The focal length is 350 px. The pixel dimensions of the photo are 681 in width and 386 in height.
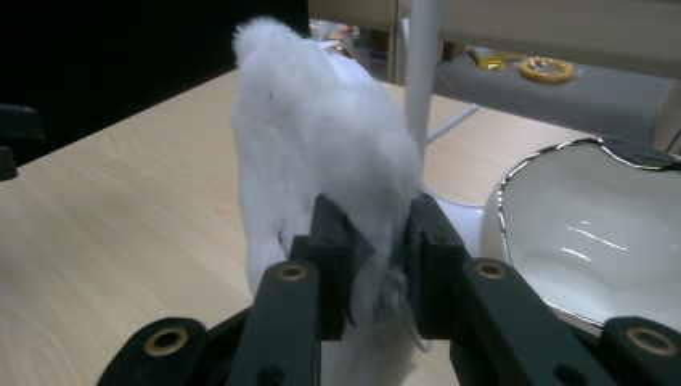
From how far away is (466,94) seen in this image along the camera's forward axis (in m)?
1.815

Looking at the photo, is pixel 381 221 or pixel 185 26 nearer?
pixel 381 221

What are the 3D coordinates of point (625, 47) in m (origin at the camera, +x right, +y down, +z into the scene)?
(0.917, -0.466, 1.113)

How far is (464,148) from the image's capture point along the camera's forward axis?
1.349 feet

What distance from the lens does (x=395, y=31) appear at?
5.360ft

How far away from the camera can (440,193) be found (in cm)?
35.6

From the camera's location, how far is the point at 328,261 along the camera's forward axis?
75 millimetres

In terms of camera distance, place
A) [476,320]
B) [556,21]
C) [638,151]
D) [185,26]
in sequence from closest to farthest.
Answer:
[476,320] < [638,151] < [185,26] < [556,21]

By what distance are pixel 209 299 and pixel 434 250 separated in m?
0.256

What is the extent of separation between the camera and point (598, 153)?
0.190 meters

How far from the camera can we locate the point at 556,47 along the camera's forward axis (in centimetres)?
124.1

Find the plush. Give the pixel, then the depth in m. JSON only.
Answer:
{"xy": [320, 153], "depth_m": 0.086}

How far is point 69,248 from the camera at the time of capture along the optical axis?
333 mm

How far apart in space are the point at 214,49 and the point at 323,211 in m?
0.934

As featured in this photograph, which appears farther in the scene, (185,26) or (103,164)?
(185,26)

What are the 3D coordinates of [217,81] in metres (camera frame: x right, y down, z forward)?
(-0.212, -0.193, 0.602)

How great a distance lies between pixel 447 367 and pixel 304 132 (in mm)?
212

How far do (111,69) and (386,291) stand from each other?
80.3cm
